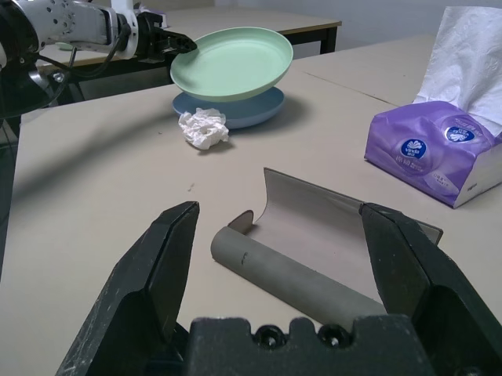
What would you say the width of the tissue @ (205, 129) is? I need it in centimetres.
I'd put it at 6.4 centimetres.
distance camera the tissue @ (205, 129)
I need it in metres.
Its depth is about 0.416 metres.
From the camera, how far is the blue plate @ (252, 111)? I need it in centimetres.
49.7 centimetres from the camera.
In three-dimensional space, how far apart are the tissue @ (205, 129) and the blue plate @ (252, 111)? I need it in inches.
Close to 4.4 inches.
